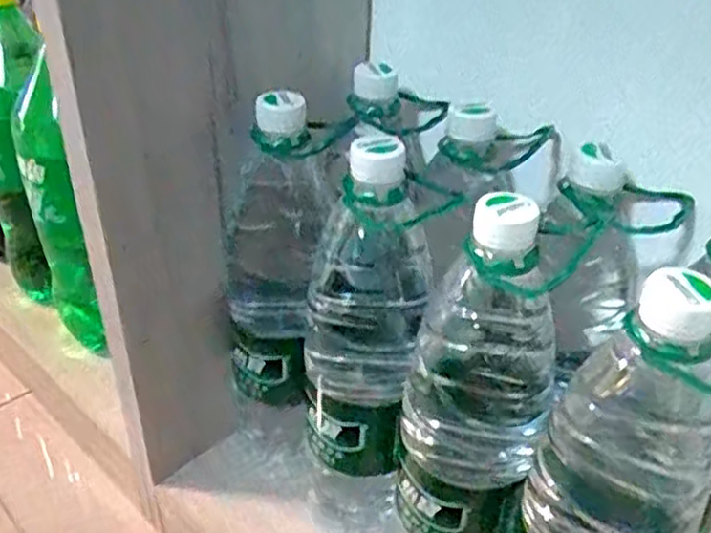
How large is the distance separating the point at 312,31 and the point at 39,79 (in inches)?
9.15

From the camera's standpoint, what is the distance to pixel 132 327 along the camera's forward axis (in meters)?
0.577

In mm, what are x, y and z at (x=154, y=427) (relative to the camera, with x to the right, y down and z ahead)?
(-166, 133, 607)

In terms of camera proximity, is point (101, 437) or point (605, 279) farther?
point (101, 437)

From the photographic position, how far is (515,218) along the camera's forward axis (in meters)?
0.366

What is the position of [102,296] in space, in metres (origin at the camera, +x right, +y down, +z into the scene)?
(-0.192, 0.023, 0.558)

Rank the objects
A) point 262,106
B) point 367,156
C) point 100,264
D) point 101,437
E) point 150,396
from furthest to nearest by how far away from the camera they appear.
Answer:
point 101,437 → point 150,396 → point 100,264 → point 262,106 → point 367,156

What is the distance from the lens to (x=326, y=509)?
1.962ft

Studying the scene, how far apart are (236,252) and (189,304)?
0.061m

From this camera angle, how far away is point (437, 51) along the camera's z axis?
0.552 m

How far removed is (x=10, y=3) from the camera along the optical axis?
71.4 centimetres

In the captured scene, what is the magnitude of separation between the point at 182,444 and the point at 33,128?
0.312 meters

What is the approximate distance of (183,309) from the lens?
0.580 m

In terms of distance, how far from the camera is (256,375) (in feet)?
1.849

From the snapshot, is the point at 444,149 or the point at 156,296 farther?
the point at 156,296

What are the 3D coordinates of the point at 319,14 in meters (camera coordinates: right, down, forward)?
(-0.028, -0.198, 0.577)

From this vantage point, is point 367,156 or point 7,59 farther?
point 7,59

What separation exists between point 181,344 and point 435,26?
0.317m

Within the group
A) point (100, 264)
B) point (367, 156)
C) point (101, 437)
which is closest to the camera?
point (367, 156)

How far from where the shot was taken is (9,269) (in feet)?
2.882

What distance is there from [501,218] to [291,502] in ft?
1.150

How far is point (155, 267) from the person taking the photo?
561 mm
